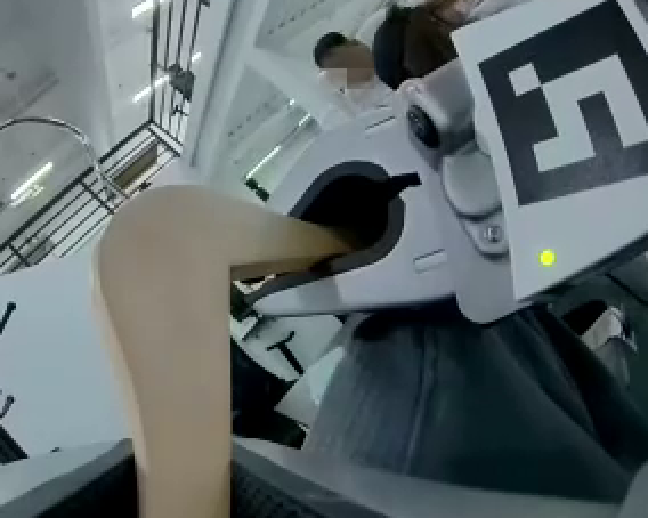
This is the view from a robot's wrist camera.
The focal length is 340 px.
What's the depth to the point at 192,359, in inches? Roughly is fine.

About 4 in.

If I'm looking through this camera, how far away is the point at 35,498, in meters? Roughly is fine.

About 0.05 m.

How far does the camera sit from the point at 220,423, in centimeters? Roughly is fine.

About 9 cm.

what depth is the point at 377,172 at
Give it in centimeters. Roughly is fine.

About 16 cm.

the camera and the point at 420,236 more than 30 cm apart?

No.

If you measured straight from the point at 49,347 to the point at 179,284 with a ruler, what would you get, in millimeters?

About 2941 mm.

